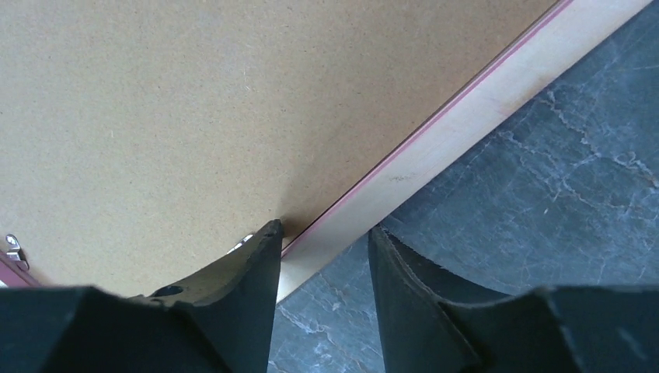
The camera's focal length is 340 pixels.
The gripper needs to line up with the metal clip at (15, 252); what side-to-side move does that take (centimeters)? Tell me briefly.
For the metal clip at (15, 252): 18.2 cm to the left.
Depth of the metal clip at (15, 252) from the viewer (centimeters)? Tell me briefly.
Looks like 19.5 cm.
